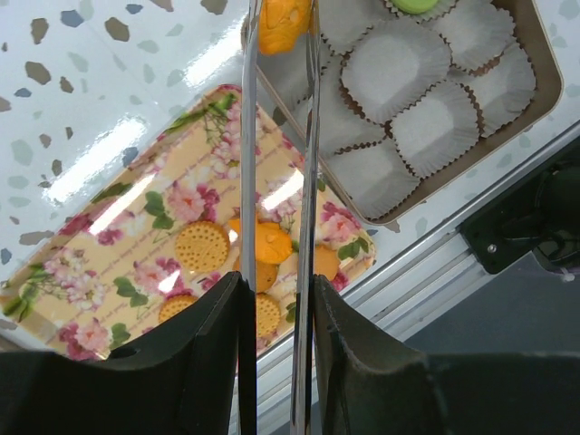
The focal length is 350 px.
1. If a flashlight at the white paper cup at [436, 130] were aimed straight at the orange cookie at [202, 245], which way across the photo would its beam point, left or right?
left
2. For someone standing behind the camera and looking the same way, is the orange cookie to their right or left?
left
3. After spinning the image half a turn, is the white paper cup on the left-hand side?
yes
